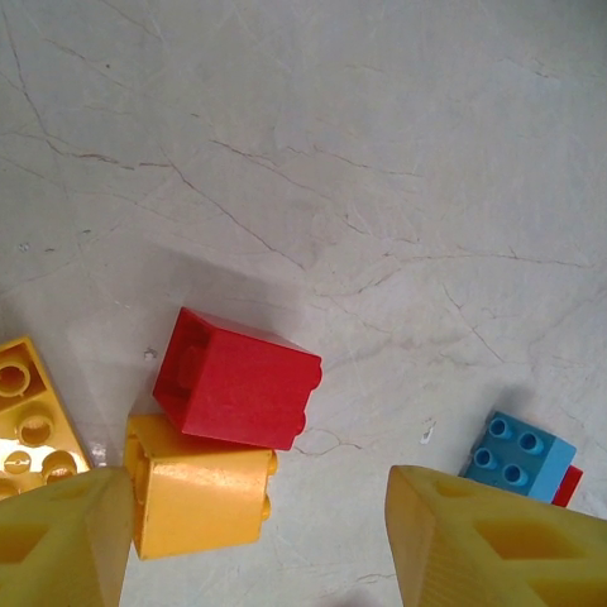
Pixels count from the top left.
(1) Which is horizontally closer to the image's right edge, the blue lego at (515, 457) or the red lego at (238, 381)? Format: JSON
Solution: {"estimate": "the blue lego"}
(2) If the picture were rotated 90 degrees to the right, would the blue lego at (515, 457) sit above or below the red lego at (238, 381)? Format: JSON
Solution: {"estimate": "below"}
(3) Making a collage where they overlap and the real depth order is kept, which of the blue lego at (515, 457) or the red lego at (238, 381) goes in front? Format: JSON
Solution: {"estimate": "the red lego"}
